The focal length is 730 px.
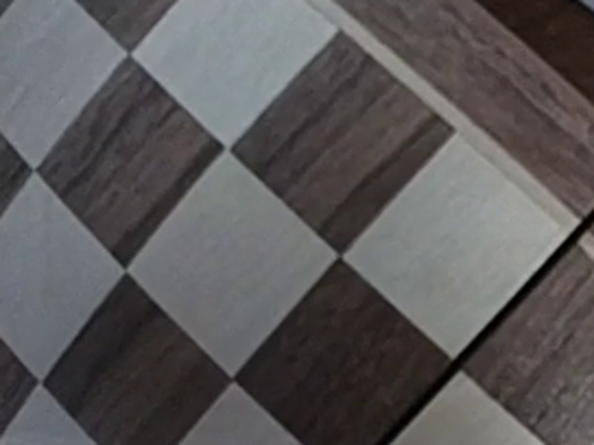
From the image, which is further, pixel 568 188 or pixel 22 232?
pixel 22 232

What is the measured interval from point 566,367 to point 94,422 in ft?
0.303

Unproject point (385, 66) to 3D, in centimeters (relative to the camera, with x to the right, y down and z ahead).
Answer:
(1.6, -2.9, 13.4)

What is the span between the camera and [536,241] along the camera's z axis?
4.93 inches

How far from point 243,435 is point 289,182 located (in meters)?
0.048

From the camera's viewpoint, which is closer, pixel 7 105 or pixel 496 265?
pixel 496 265

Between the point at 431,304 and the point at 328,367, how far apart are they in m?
0.022

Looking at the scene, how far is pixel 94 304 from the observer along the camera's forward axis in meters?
0.144

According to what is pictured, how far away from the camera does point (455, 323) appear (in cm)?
12.8

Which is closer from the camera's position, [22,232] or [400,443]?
[400,443]

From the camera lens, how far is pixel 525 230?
0.126 metres

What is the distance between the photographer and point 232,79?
140 millimetres

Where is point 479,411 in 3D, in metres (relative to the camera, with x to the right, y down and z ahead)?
(0.032, 0.034, 0.126)

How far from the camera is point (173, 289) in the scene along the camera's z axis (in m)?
0.140

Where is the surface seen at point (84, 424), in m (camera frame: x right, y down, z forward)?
(-0.044, 0.039, 0.143)

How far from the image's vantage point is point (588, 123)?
0.409 feet

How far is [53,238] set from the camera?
0.147 m

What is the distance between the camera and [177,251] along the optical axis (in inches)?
5.52

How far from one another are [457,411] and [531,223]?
36 millimetres

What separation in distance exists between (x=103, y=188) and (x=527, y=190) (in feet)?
0.268
